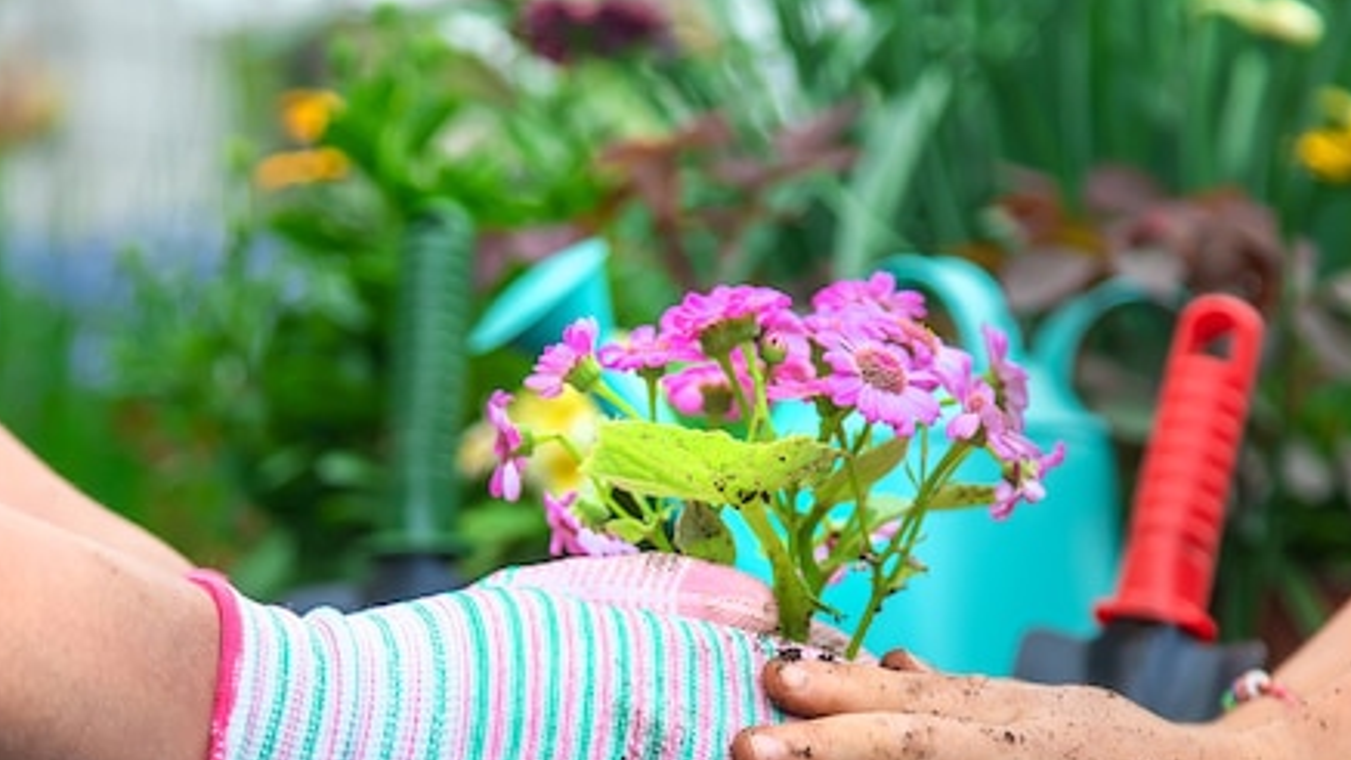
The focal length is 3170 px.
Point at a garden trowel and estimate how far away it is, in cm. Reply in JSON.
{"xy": [1173, 532], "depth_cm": 101.5}
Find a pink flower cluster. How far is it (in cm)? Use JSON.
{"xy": [792, 366], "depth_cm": 83.8}
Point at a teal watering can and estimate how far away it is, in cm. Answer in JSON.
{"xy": [963, 542], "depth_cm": 109.7}
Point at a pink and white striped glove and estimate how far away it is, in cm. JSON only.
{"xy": [517, 755], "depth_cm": 80.6}
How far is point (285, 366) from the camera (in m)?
1.393
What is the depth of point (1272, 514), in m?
1.257
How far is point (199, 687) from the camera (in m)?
0.788
